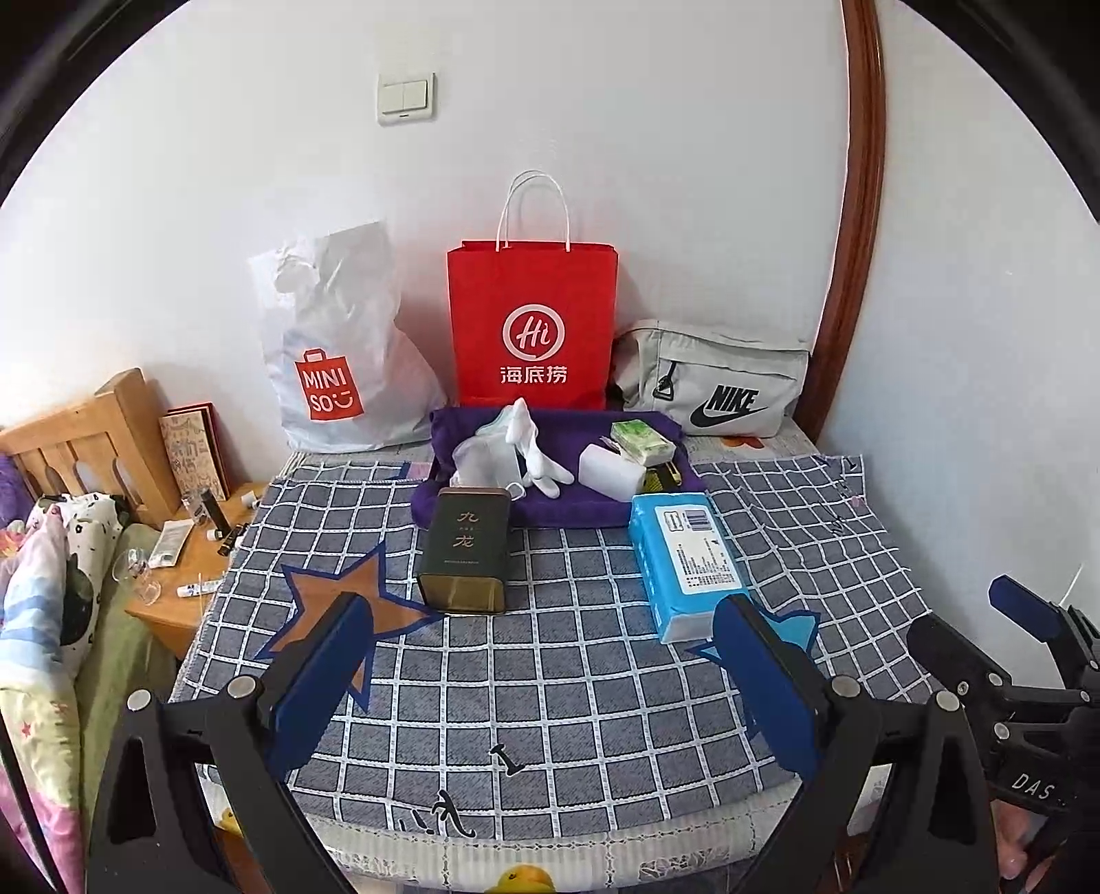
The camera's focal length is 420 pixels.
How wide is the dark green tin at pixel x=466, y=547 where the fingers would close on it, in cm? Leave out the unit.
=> 8.1
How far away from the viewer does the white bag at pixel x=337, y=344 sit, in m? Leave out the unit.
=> 0.454
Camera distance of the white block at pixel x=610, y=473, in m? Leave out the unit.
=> 0.512
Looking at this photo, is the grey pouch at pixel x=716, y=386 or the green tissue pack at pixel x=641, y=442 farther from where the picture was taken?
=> grey pouch
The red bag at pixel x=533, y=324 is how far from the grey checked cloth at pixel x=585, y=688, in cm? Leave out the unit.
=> 45.4
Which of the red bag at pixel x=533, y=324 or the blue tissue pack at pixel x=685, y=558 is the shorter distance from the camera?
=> blue tissue pack
